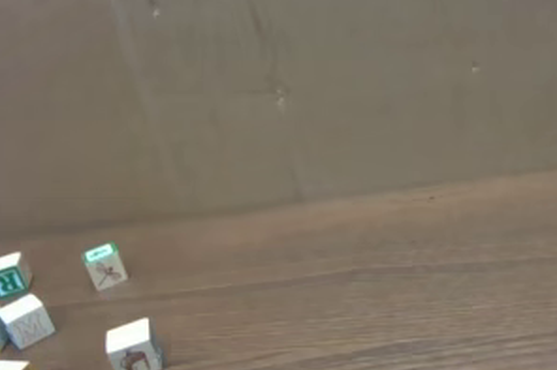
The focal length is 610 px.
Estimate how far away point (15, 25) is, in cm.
61.6
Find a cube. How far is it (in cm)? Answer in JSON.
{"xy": [132, 346], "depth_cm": 41.7}
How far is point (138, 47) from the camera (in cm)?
60.6
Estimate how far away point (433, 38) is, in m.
0.56
